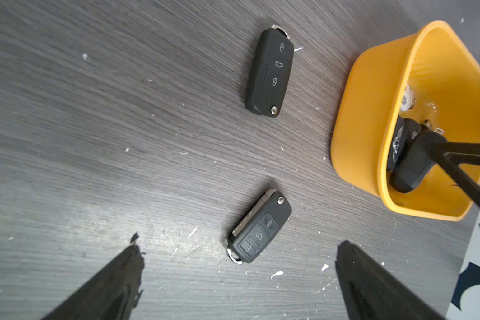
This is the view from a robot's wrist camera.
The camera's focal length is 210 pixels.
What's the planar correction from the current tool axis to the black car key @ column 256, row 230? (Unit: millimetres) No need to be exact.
16 mm right; 58 mm down.
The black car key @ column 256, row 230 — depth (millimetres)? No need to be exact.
Roughly 179 mm.
